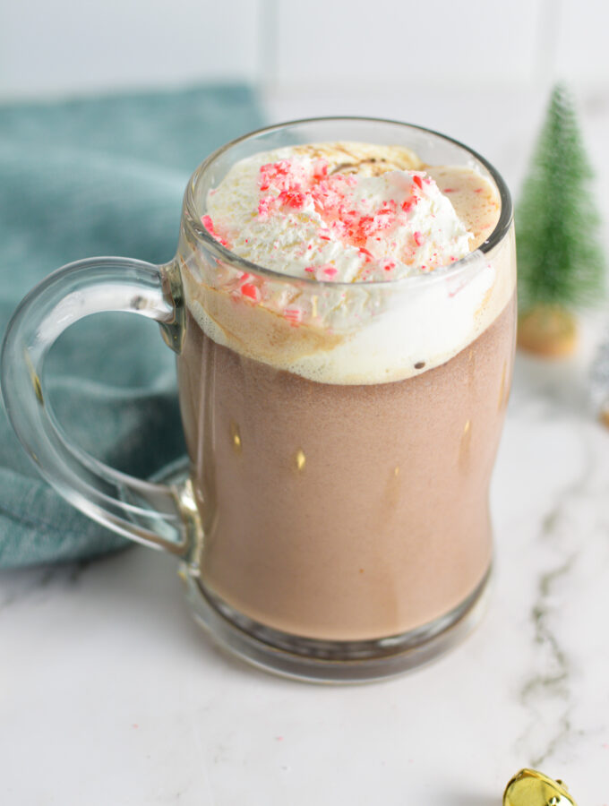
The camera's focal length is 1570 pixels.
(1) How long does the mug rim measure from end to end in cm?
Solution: 7 centimeters
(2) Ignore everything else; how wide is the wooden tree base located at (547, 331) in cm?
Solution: 2 centimeters
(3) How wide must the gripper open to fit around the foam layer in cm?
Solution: 7 centimeters
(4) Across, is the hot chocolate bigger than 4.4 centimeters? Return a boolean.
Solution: true
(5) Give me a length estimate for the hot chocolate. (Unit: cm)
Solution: 11 centimeters
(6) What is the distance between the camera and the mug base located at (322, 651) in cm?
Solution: 40 centimeters
